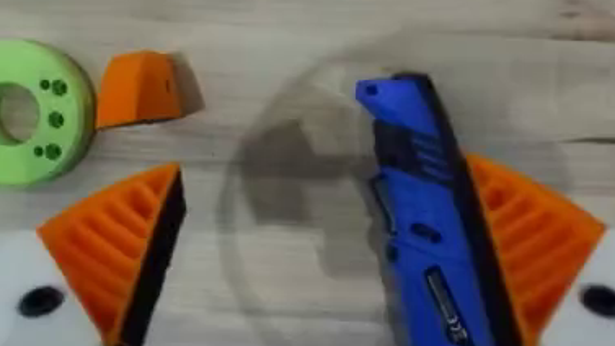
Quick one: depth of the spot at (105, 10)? around 36.3 cm
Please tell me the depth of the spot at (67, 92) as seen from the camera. around 35.0 cm
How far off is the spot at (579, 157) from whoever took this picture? around 36.1 cm
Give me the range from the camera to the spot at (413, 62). around 35.8 cm
